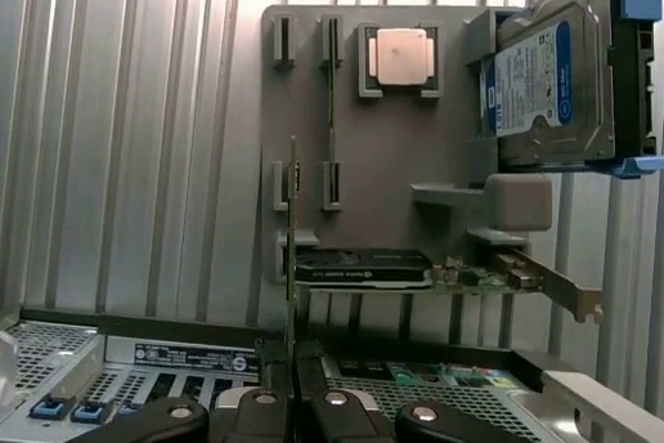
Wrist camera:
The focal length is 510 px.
Operator: So how far away from us is the square silver processor at pixel (400, 54) in this picture, in inches? Format: JSON
Robot: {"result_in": 15.1}
Operator: Does the square silver processor at pixel (400, 54) fit in 0.8 inches of space side to side? Format: JSON
Robot: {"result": false}
